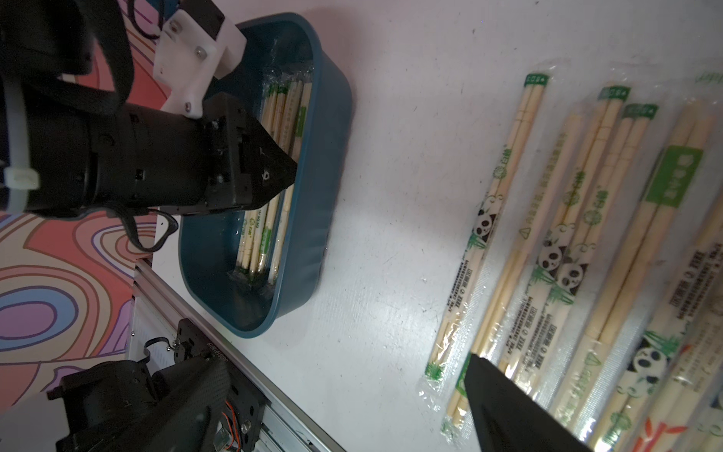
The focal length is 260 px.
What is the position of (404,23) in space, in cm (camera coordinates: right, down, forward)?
(3.5, -15.5, 21.3)

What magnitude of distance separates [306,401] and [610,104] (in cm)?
32.2

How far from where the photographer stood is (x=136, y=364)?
278 mm

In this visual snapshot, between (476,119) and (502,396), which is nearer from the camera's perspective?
(502,396)

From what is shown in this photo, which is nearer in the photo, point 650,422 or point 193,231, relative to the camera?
point 650,422

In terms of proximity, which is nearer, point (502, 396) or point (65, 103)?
point (502, 396)

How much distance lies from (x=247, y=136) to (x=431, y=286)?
168 mm

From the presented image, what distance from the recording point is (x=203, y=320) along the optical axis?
369 mm

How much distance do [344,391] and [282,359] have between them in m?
0.082

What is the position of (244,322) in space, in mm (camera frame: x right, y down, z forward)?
(-104, 80, 225)

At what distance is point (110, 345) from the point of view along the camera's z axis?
49.4 cm

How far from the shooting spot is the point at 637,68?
14.5 centimetres

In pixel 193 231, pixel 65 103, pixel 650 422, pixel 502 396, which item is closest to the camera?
pixel 502 396

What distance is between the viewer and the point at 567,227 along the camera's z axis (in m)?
0.154

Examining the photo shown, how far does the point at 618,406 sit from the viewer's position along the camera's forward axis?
143 millimetres

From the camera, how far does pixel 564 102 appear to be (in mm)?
159

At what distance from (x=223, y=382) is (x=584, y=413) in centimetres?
19.1

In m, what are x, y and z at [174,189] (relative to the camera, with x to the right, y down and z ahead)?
(-0.116, -0.021, 0.155)

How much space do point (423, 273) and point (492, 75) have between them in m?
0.138

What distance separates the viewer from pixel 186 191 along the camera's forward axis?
161 mm

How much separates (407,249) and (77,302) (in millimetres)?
598

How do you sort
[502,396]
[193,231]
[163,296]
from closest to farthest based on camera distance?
[502,396]
[193,231]
[163,296]

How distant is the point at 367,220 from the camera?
228 mm
